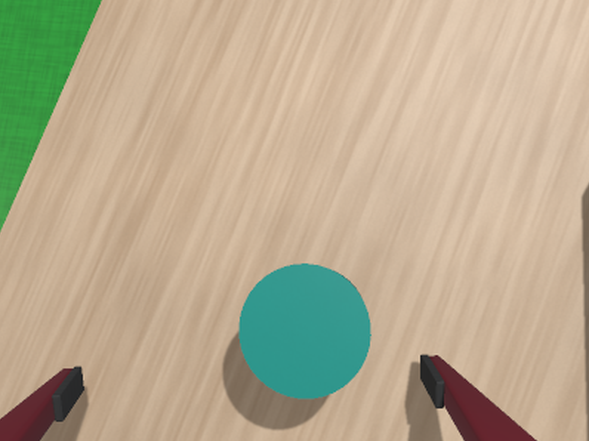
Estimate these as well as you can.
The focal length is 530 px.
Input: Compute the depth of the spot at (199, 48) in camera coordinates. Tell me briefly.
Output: The depth is 190 millimeters.
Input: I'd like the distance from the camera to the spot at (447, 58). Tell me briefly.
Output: The spot at (447, 58) sits about 179 millimeters away.
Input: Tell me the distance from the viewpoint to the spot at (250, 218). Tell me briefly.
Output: It's roughly 181 millimeters from the lens.
